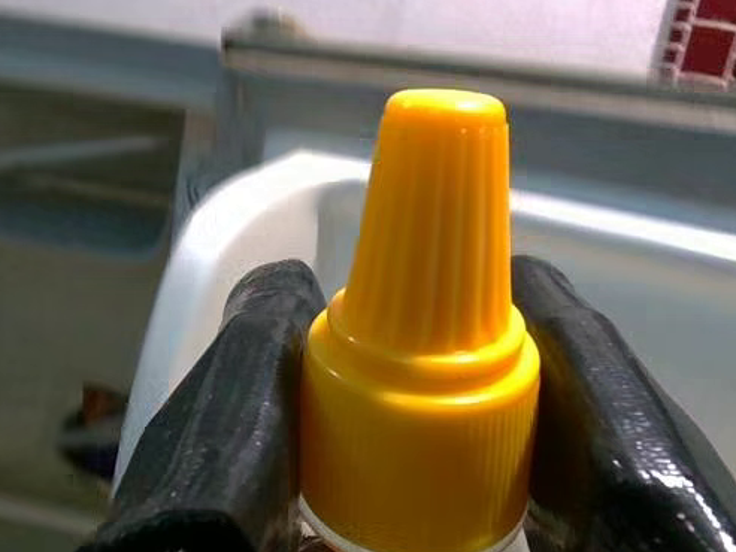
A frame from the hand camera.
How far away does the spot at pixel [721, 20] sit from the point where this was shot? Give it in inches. 22
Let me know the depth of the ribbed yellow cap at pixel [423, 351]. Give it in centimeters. 6
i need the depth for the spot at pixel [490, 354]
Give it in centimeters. 6
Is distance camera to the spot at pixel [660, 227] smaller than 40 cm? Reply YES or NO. YES
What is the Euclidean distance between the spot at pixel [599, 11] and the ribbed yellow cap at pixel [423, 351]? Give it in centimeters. 61
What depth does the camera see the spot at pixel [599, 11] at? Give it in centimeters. 57
